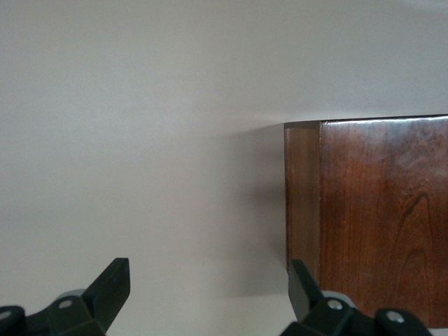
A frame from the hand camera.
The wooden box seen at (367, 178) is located 32.3 centimetres from the end effector's fingertips.
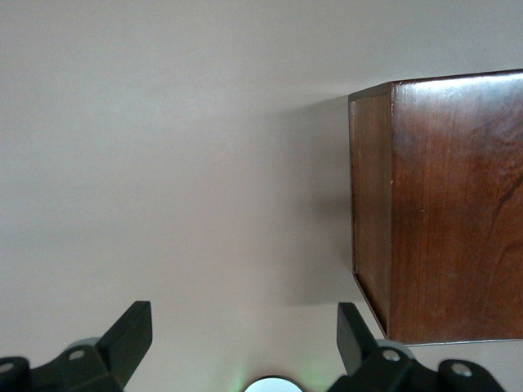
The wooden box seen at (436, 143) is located 31.3 centimetres from the end effector's fingertips.
